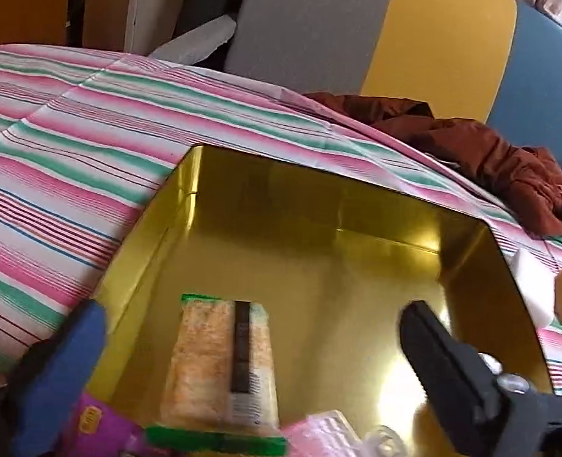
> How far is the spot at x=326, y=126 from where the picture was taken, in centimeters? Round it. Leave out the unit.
48
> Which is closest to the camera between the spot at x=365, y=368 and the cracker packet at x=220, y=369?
cracker packet at x=220, y=369
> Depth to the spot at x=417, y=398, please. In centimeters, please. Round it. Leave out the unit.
22
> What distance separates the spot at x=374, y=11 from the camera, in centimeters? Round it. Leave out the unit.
85
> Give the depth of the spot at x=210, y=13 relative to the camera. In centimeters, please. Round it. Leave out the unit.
96
